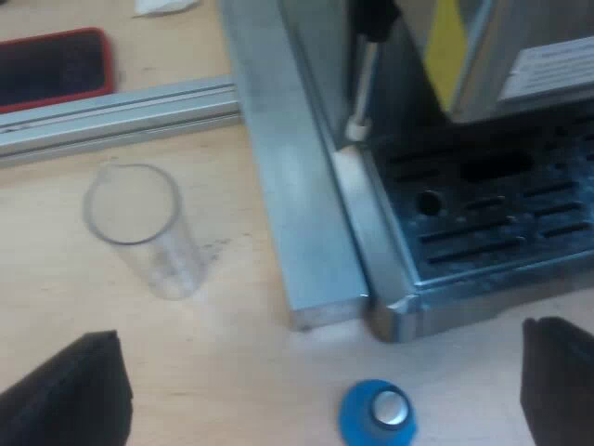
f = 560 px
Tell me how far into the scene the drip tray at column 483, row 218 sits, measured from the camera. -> Looks like 37.6 centimetres.
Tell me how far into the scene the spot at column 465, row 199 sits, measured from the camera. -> Looks like 38.3 centimetres.
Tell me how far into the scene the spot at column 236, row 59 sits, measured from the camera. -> Looks like 44.4 centimetres.
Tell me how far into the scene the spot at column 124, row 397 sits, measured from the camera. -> Looks like 12.0 centimetres.
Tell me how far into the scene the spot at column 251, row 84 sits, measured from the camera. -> Looks like 43.3 centimetres.
